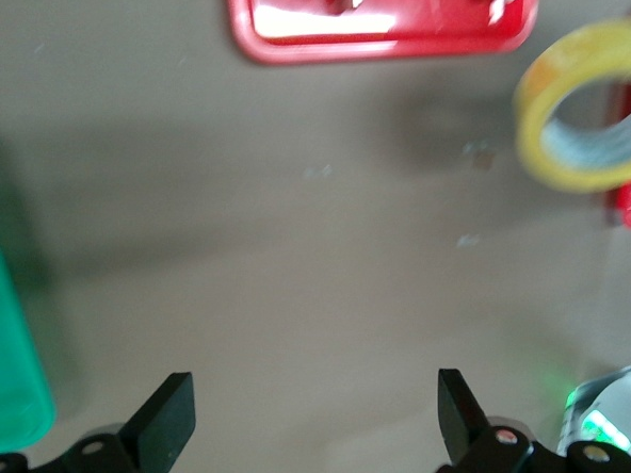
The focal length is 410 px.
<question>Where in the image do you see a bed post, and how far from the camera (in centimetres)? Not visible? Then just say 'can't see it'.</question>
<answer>can't see it</answer>
<question>Point to the tape, then give the depth in centimetres. Not visible? Then just say 'can't see it'.</question>
<answer><530, 105>, 33.3 centimetres</answer>
